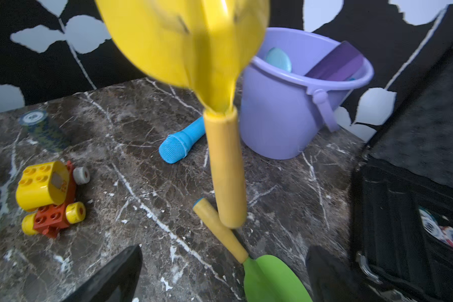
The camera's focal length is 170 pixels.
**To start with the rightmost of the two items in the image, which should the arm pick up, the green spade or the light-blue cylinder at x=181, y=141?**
the green spade

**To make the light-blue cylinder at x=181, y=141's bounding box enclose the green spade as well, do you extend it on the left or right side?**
right

